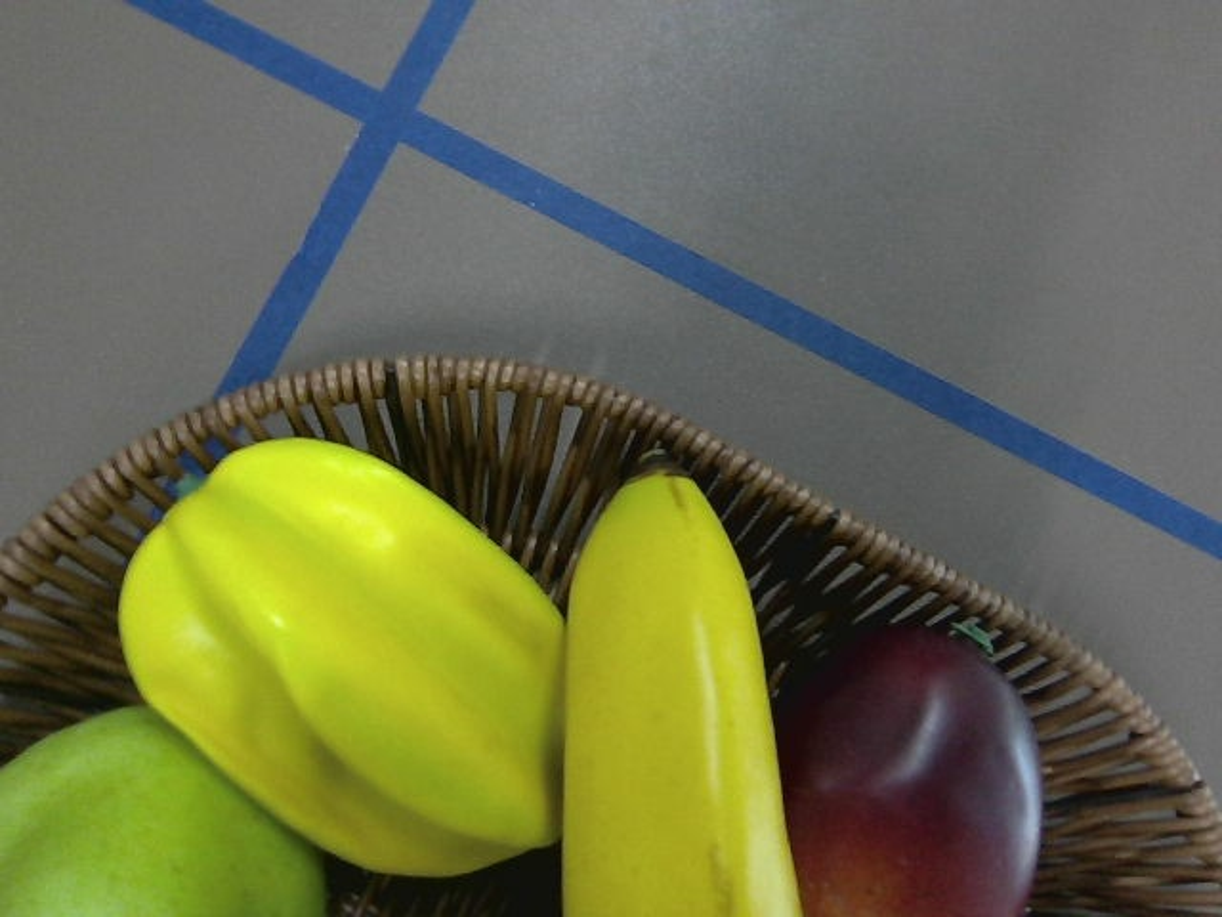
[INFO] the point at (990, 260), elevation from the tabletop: 0.000 meters.
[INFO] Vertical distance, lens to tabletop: 0.227 meters.
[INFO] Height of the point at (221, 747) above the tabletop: 0.067 meters.
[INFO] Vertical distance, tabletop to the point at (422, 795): 0.072 meters.
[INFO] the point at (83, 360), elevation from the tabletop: 0.000 meters.
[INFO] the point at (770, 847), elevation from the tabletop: 0.107 meters.
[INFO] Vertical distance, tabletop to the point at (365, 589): 0.069 meters.
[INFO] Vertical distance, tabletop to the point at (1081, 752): 0.035 meters.
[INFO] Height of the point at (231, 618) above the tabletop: 0.071 meters.
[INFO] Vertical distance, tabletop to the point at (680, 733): 0.100 meters.
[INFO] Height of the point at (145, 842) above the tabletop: 0.073 meters.
